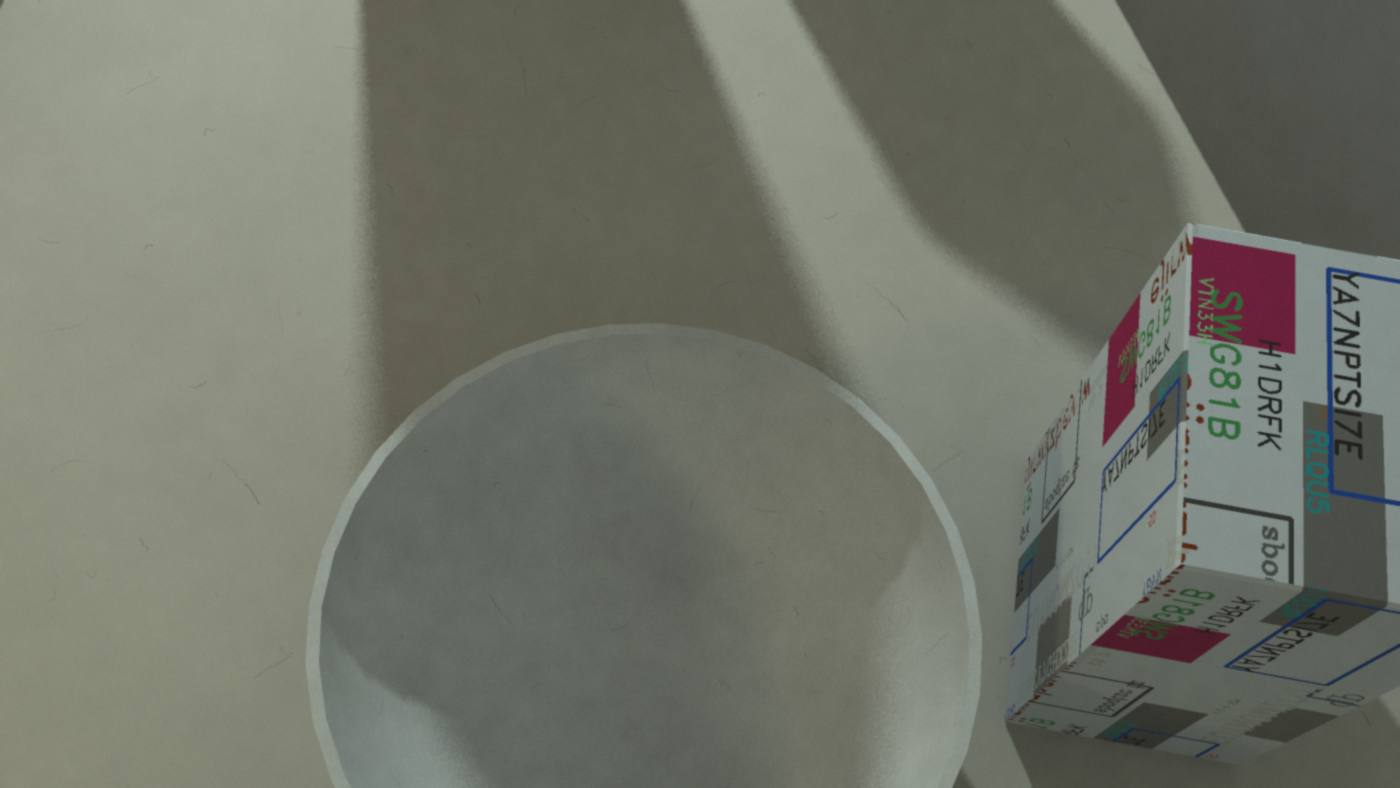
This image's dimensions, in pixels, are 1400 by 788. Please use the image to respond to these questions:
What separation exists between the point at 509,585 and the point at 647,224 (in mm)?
126

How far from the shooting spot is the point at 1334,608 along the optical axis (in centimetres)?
28.6

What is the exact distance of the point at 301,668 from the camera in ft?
1.307

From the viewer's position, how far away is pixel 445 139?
0.472m

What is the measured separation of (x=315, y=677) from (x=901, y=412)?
189mm

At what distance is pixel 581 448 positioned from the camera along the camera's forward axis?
404mm

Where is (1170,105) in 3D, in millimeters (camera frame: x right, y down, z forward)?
(157, -96, 494)

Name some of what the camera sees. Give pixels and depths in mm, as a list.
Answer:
- bowl (643, 582): 410 mm

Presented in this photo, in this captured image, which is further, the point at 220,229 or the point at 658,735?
the point at 220,229

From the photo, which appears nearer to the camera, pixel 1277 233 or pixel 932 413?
pixel 932 413

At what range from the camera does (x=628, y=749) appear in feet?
1.280

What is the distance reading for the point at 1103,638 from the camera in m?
0.325

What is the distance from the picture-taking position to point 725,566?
41.1 cm

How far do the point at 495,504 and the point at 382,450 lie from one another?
0.149ft

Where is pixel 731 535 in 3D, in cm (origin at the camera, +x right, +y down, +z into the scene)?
(0.9, 3.9, 41.2)

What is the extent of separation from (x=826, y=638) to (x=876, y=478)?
4.8 cm

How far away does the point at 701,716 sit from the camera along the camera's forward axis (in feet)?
1.296

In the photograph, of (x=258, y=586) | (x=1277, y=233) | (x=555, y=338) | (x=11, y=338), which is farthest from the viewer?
(x=1277, y=233)
